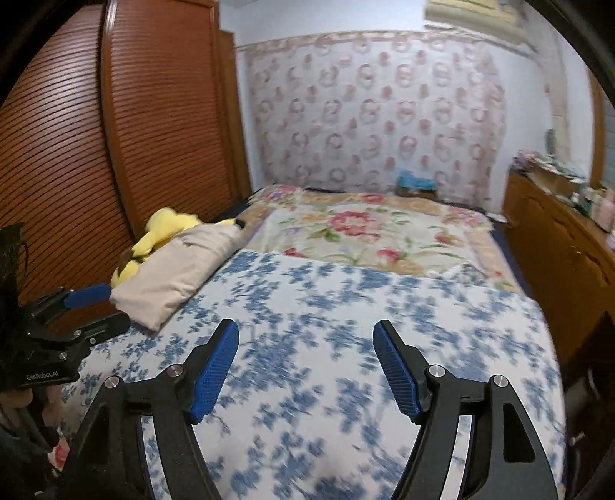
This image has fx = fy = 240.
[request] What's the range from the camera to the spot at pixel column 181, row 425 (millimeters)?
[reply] Looks like 50 mm.
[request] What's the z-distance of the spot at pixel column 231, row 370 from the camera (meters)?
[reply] Close to 0.237 m.
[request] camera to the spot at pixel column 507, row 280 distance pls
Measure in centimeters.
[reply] It's about 65.8 cm away.
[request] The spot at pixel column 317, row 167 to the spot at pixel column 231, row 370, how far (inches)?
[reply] Around 78.5 in, point to point.
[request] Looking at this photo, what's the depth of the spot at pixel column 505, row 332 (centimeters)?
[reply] The spot at pixel column 505, row 332 sits about 22.1 cm away.
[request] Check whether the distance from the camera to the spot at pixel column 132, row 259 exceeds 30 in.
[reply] no
